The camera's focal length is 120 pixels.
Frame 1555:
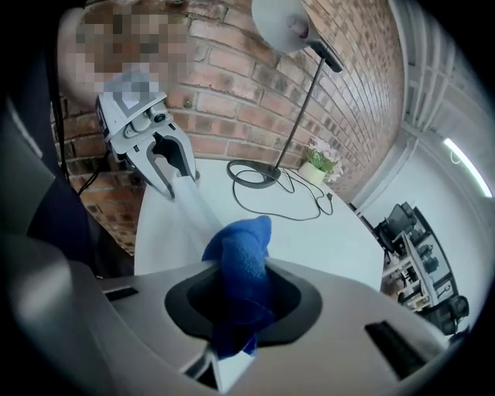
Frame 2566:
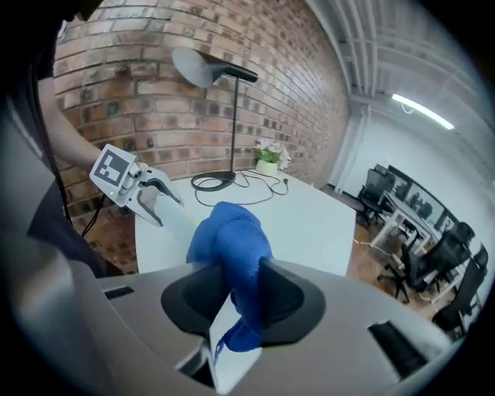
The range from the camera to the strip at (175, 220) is 0.22 metres.
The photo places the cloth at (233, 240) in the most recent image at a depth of 0.09 metres.
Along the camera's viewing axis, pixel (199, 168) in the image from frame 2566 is 0.50 metres out.
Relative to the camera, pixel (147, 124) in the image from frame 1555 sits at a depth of 0.12 metres.
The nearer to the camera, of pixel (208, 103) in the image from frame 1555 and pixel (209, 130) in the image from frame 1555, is pixel (208, 103) in the image from frame 1555.
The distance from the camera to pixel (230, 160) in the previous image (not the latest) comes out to 0.40 metres.
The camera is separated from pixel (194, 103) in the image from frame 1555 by 0.24 metres.
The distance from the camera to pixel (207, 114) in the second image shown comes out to 0.40 metres.
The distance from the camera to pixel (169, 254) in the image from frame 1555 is 0.13 metres.
